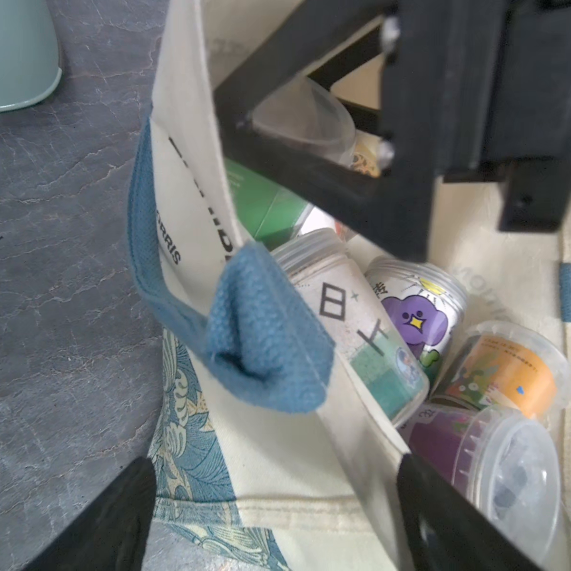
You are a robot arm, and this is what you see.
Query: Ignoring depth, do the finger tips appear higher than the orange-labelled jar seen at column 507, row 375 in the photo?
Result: no
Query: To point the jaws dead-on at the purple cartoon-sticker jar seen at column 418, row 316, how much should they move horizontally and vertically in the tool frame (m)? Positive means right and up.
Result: +0.099, -0.027
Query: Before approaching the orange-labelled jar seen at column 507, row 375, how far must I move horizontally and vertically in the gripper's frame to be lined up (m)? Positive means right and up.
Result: +0.142, -0.043
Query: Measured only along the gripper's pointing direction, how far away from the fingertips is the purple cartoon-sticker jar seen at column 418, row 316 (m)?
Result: 0.126
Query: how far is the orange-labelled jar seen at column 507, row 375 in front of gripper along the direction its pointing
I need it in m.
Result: 0.088
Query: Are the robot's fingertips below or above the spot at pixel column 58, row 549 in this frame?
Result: above
